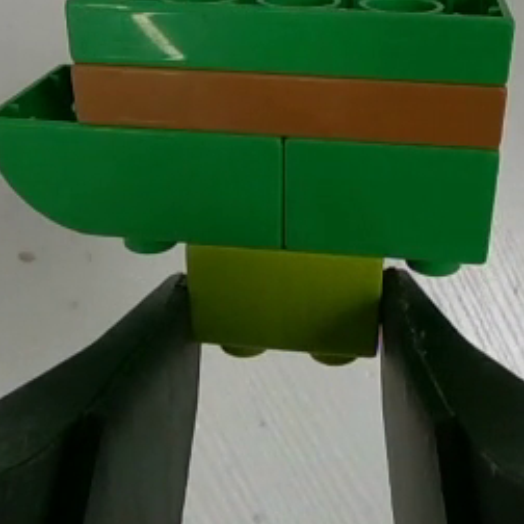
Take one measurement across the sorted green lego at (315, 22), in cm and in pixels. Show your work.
True size ≈ 6.4 cm
Opposite edges: (67, 10), (513, 33)
Size in the image = √((513 − 67)² + (33 − 10)²) = 447 px
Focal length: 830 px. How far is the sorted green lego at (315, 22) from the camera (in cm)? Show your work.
Depth = focal length × true size / size in the image = 830 × 6.4 / 447 = 11.9 cm
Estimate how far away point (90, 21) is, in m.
0.119
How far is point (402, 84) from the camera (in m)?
0.118
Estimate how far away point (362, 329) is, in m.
0.136
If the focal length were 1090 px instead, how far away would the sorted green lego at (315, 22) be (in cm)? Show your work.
Depth = focal length × true size / size in the image = 1090 × 6.4 / 447 = 15.6 cm
